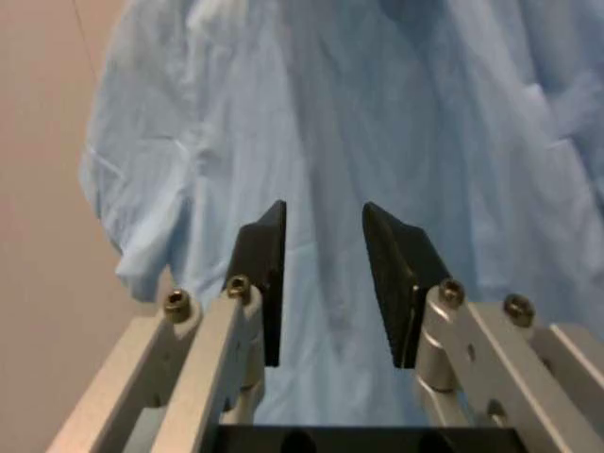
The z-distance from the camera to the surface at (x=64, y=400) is 44.7 cm.
